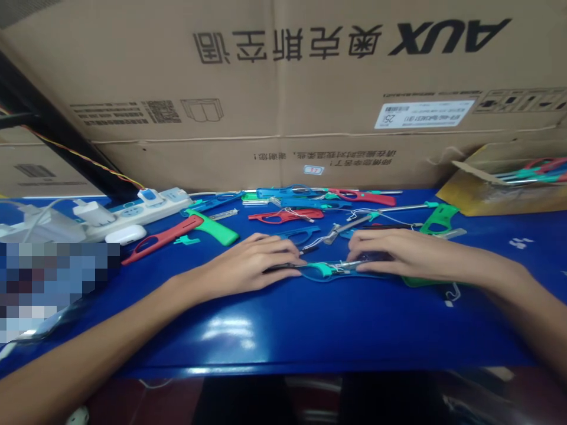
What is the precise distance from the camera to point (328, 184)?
17.92 inches

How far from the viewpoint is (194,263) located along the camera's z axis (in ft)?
1.032

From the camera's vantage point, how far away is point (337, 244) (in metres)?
0.336

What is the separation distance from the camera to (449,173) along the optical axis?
435 mm

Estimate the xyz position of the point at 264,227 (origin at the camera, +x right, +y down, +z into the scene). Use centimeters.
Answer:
(-3.8, 3.8, 36.8)

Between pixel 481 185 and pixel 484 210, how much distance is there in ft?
0.208

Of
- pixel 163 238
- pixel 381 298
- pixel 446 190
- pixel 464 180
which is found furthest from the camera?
pixel 446 190

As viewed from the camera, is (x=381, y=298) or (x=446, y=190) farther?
(x=446, y=190)

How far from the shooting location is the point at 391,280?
10.59 inches

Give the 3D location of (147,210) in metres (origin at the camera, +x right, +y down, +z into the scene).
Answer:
(-0.274, -0.005, 0.380)

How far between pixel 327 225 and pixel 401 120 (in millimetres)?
271

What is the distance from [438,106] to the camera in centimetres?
30.7

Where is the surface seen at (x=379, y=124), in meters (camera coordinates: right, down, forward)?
(0.167, -0.203, 0.330)

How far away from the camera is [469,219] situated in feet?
1.271

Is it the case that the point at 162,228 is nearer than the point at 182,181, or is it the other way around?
the point at 162,228

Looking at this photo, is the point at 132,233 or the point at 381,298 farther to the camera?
the point at 132,233

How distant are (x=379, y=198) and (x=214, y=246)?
0.372 m

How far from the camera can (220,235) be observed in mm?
347

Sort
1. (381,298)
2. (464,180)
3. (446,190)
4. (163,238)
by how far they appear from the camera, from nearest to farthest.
(381,298)
(163,238)
(464,180)
(446,190)

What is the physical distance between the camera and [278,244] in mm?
268

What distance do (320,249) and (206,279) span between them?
187mm

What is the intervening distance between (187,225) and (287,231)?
0.624ft

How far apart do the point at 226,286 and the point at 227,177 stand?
12.36 inches
